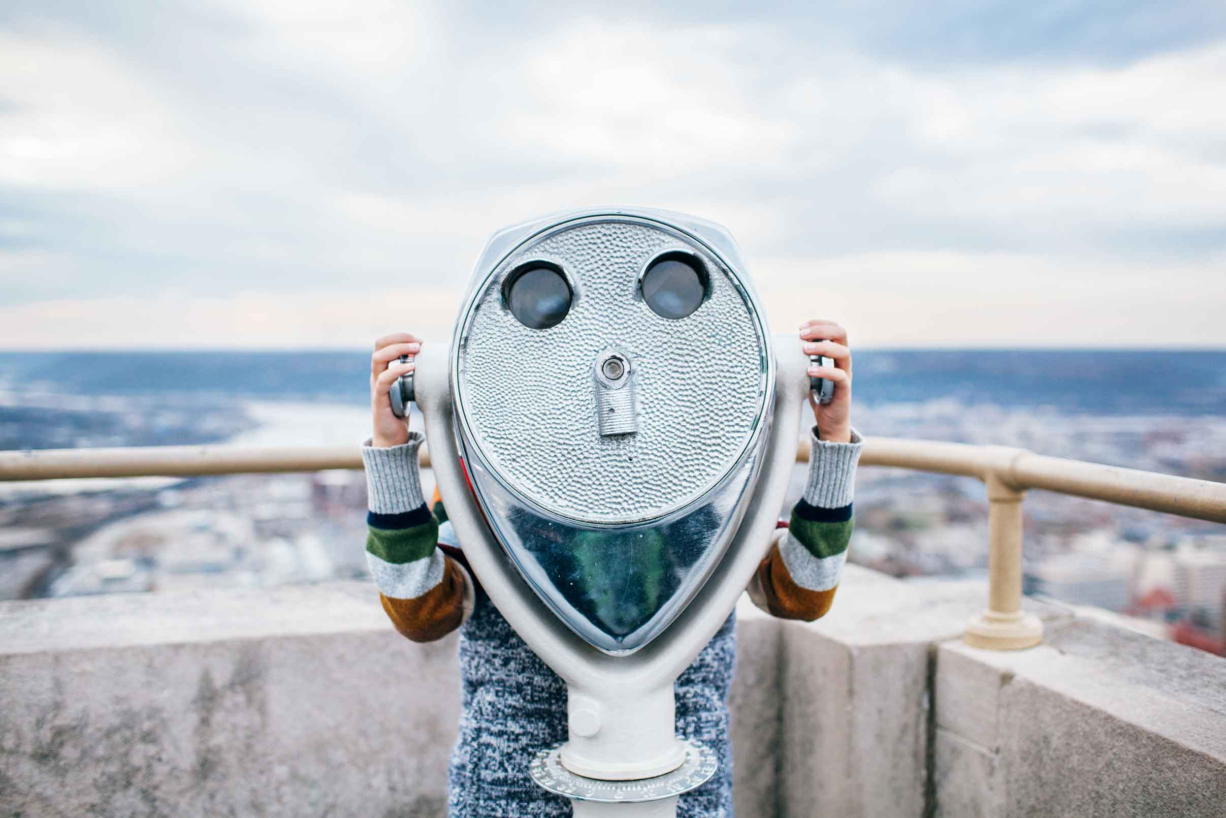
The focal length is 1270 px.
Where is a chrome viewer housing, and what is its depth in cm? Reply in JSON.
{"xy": [613, 412], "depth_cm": 113.0}
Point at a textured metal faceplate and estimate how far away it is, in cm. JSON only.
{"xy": [559, 381], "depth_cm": 114.7}
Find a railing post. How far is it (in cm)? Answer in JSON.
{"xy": [1004, 575], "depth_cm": 187.4}
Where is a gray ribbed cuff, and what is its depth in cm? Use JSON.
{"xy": [833, 471], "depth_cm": 135.8}
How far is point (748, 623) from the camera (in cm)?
207.6
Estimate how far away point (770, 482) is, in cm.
123.6
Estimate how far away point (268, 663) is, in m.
1.950
